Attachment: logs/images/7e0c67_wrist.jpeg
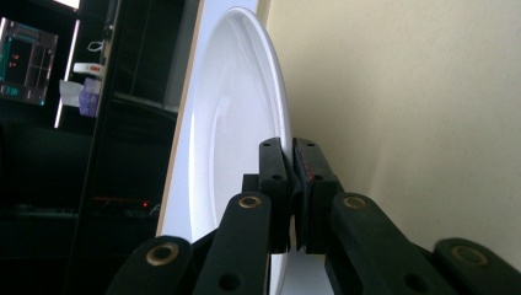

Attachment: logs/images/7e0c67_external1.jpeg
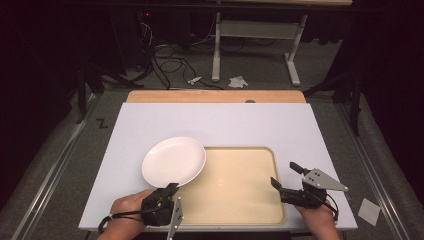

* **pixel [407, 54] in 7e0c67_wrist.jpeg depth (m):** 0.16
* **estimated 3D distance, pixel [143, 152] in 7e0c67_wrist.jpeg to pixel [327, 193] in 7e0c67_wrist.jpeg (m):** 1.74
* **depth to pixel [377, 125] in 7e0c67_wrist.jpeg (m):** 0.17
